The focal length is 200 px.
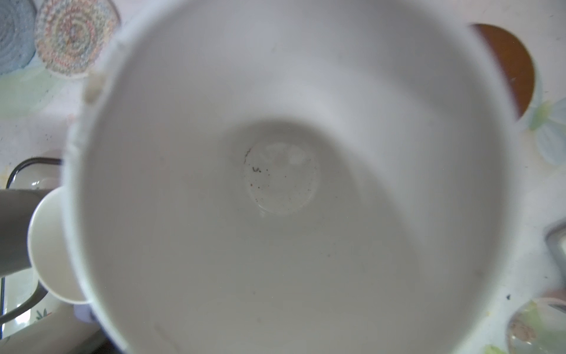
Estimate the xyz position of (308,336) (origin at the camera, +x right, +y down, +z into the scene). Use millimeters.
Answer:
(14, 62, 88)

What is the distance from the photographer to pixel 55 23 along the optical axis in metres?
0.240

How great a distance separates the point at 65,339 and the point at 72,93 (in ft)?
0.867

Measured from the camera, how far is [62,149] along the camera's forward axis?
0.251 metres

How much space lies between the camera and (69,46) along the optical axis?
240 millimetres

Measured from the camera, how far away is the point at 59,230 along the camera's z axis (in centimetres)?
16.9

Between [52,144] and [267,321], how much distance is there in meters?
0.348

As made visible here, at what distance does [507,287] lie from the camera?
0.212m

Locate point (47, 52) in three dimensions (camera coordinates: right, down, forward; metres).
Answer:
(-0.280, -0.155, 0.243)

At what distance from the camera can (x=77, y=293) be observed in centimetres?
15.9

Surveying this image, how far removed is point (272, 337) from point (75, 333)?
0.951 ft

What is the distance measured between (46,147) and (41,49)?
0.111 metres

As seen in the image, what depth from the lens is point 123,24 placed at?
24.0 centimetres

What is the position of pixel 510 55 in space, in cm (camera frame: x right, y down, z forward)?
(22.9, -12.2, 19.6)

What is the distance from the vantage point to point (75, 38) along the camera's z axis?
0.786 ft

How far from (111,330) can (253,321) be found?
0.170ft

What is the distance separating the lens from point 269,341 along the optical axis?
2.45 inches
